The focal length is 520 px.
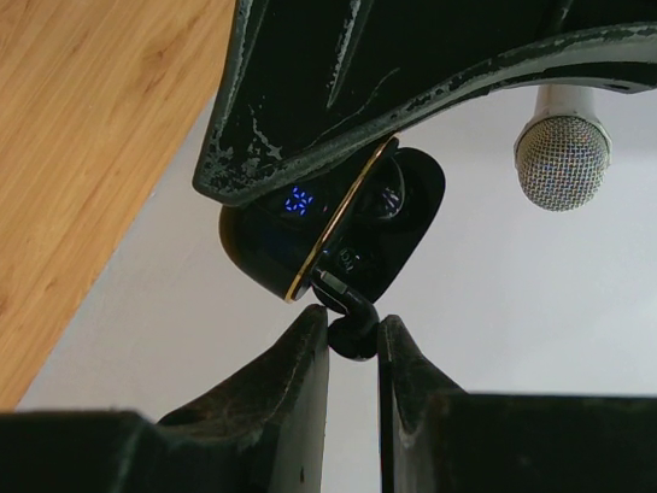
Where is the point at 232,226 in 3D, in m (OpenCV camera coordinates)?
(-0.024, -0.005, 0.137)

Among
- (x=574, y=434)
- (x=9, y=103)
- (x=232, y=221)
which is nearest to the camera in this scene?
(x=574, y=434)

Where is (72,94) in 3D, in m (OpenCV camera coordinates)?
(-0.229, -0.137, 0.488)

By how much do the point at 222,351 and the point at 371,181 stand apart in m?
0.606

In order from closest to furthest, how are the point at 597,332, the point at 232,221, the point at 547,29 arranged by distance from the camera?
the point at 547,29 → the point at 232,221 → the point at 597,332

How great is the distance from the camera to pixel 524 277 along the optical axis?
0.671 metres

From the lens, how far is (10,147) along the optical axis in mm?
456

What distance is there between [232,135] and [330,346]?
0.059m

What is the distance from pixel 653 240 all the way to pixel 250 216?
27.57 inches

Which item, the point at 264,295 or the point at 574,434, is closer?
the point at 574,434

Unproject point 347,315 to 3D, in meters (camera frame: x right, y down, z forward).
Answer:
(0.006, 0.019, 0.142)

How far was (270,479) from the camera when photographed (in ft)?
0.222

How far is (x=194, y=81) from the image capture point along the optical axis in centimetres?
66.2

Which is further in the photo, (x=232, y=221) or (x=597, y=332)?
(x=597, y=332)

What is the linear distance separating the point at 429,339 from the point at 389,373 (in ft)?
1.970

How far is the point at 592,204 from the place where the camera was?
0.672 m

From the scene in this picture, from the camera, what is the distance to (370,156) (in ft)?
0.407

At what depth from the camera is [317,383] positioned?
0.122m

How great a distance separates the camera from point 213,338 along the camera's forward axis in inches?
27.48

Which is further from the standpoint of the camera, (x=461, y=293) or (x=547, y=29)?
(x=461, y=293)

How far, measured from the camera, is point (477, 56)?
10.6cm

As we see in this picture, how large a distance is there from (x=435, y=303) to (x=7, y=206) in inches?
19.05

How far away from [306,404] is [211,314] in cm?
62.0
